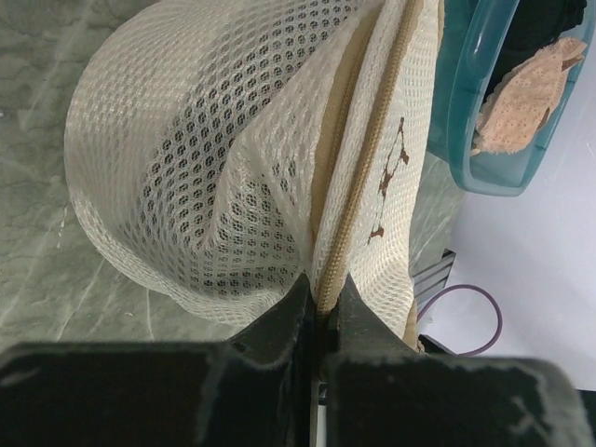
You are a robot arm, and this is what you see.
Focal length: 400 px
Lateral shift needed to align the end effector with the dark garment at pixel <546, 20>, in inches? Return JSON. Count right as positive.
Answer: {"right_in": 8.5}
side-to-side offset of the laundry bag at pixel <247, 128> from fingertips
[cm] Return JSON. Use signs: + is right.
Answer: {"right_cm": -2.4}
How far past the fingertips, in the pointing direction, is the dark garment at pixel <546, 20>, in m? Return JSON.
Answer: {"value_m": 0.358}
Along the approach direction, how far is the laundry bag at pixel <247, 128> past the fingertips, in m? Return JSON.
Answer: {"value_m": 0.018}
